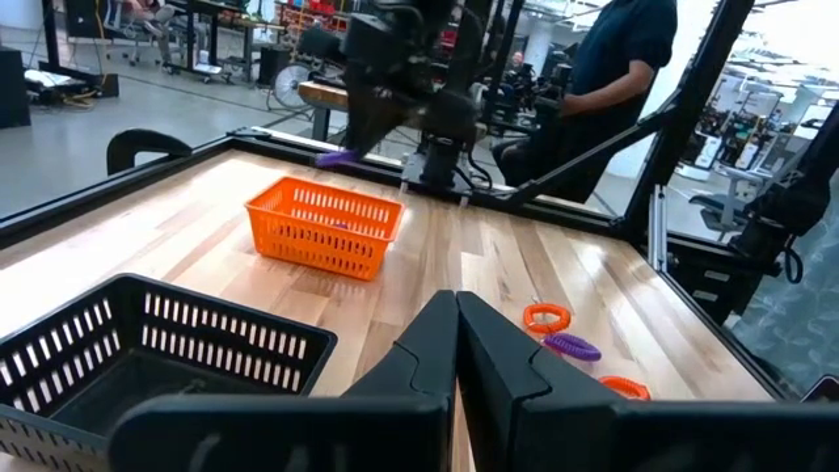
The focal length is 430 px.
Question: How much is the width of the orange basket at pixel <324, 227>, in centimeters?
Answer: 14.3 cm.

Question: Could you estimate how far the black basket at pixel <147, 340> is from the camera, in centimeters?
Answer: 29.3 cm.

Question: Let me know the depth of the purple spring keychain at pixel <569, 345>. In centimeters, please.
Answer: 39.7 cm.

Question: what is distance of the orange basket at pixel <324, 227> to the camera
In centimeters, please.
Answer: 41.8 cm.

